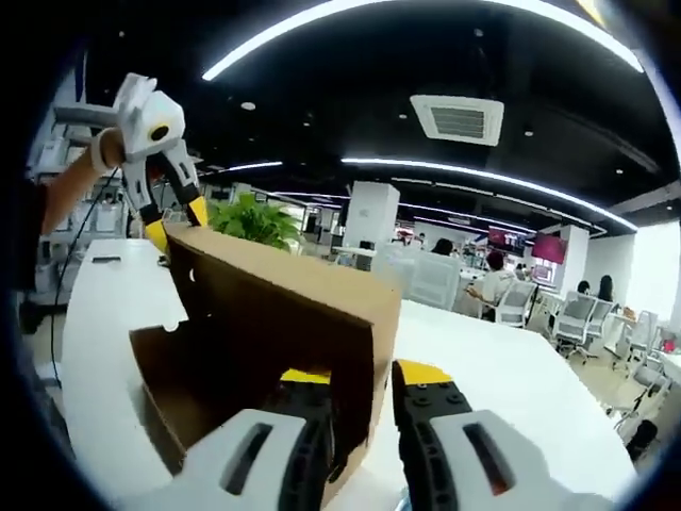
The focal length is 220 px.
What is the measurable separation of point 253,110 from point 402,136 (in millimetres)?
2295

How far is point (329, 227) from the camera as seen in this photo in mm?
5253

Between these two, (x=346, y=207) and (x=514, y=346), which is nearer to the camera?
(x=514, y=346)

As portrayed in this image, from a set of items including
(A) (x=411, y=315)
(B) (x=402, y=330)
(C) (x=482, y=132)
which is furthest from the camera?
(C) (x=482, y=132)

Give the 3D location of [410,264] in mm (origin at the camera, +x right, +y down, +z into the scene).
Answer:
(277, 24, 1131)

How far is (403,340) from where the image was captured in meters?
0.587

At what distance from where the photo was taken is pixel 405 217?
16.823 ft

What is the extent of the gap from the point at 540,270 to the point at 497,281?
1.198m

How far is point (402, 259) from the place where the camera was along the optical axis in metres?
1.153

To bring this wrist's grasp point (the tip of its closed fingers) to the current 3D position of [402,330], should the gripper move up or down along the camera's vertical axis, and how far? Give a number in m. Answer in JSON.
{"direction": "down", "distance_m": 0.163}

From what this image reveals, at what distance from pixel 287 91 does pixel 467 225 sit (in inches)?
175.08

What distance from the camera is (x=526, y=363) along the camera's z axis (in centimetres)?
47.5

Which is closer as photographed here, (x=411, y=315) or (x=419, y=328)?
(x=419, y=328)

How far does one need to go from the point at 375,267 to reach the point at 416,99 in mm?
1893

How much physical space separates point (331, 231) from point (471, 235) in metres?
3.283

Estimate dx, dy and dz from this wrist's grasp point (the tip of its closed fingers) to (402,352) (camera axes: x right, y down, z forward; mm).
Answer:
(103, 174, 383)

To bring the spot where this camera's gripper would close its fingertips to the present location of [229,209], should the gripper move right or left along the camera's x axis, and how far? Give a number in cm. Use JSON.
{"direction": "left", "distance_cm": 43.7}

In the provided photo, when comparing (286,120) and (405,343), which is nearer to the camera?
(405,343)

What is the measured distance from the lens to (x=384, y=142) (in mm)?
3231

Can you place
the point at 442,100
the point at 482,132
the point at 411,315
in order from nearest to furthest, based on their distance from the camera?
the point at 411,315, the point at 442,100, the point at 482,132

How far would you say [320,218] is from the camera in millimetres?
5184

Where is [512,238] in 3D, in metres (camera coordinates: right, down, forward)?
(2.318, -0.310, 2.742)

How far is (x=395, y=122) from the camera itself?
8.497 ft

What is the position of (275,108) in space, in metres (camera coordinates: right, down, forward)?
(-1.162, -2.171, 2.512)

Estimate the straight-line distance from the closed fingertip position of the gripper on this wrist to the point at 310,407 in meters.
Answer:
0.068

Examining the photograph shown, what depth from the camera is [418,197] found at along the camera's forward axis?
16.108 ft

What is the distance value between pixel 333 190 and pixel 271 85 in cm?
320.6
